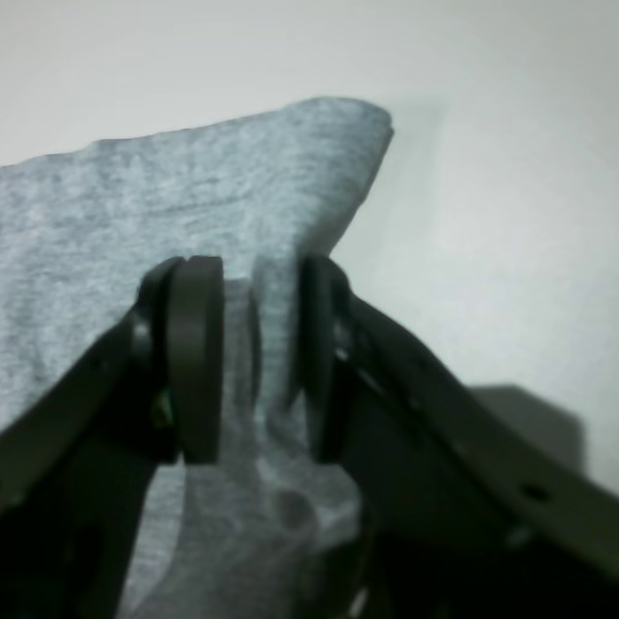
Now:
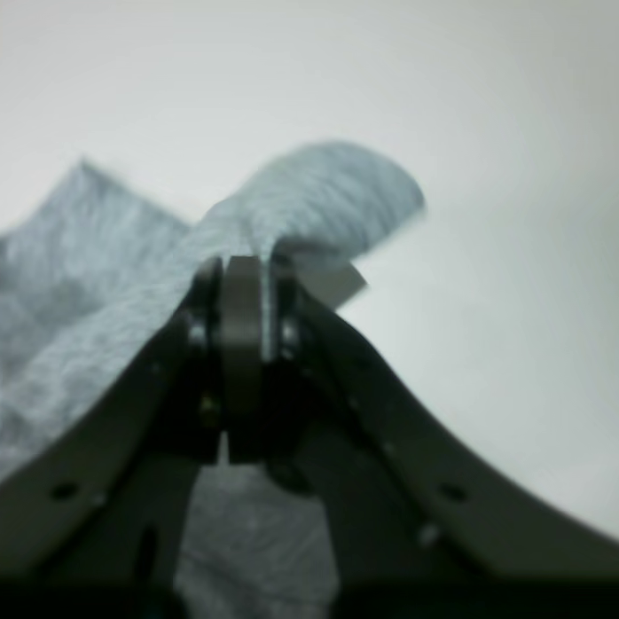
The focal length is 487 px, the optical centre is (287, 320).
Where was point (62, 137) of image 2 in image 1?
out of view
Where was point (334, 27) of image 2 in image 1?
out of view
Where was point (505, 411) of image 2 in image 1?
out of view
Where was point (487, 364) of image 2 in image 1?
out of view
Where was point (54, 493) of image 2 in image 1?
on the gripper
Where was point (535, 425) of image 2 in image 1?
out of view
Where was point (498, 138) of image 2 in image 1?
out of view
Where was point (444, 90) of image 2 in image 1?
out of view
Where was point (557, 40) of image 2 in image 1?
out of view
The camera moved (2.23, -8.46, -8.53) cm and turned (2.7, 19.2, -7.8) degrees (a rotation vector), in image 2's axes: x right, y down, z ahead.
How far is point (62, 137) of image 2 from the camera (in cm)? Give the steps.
In image 1: out of view, so can't triangulate
Estimated depth ≈ 22.4 cm
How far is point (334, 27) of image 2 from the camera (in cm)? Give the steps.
In image 1: out of view, so can't triangulate
Estimated depth ≈ 22.0 cm
